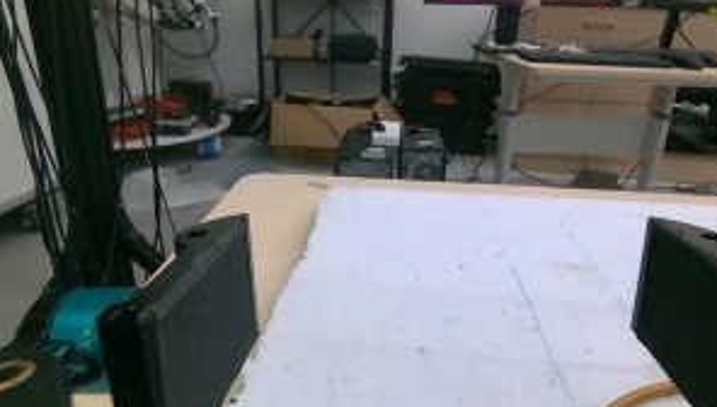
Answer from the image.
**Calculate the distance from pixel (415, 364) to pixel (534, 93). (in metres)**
Approximately 2.60m

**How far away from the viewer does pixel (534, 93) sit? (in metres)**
Approximately 2.61m

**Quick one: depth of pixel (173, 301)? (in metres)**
Approximately 0.07m

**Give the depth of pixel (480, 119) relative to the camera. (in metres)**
Approximately 2.76m

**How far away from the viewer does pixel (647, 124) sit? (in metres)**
Approximately 1.97m

